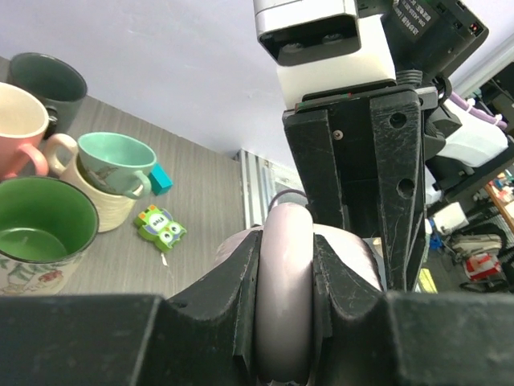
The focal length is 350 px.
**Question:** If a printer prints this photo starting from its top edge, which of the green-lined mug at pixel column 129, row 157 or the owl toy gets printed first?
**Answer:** the green-lined mug

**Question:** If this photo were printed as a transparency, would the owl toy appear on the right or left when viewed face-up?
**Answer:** left

